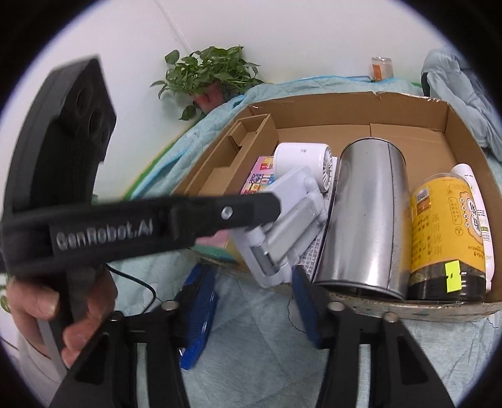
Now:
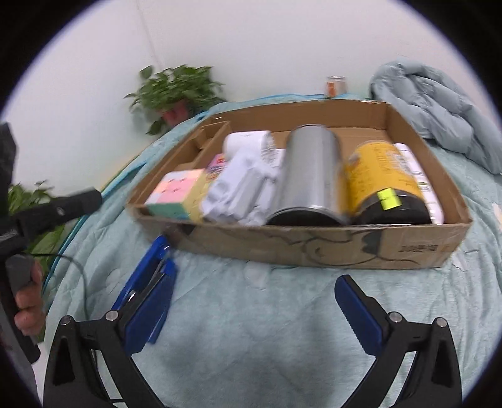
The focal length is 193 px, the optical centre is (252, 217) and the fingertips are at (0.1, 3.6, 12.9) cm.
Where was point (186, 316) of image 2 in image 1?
[226, 348]
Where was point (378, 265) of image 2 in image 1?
[422, 319]
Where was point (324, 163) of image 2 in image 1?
[390, 211]
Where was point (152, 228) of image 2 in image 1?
[191, 254]
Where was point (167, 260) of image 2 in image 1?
[206, 287]
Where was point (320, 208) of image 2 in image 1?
[381, 286]
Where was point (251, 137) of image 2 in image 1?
[309, 156]
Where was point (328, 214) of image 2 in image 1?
[389, 292]
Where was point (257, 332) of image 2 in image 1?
[294, 373]
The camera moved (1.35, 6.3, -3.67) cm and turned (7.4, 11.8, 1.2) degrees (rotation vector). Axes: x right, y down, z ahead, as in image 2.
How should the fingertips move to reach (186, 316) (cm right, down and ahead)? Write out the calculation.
Match in image 1: (226, 348)
Lens distortion: too large to triangulate
Depth ≈ 19.3 cm
Right of the camera ≈ -7.7 cm
Down from the camera ≈ 11.6 cm
Offset = (right, down, depth) - fingertips = (-7.7, 11.6, 19.3) - (0.1, 3.6, 12.9) = (-7.8, 8.0, 6.4) cm
Between the fingers? no
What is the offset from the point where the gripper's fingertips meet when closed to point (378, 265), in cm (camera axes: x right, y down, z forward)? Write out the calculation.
Match in image 1: (422, 319)
Lens distortion: too large to triangulate
Depth ≈ 16.7 cm
Right of the camera ≈ 13.3 cm
Down from the camera ≈ 5.1 cm
Offset = (right, down, depth) - fingertips = (13.3, 5.1, 16.7) - (0.1, 3.6, 12.9) = (13.2, 1.5, 3.8) cm
Between the fingers? no
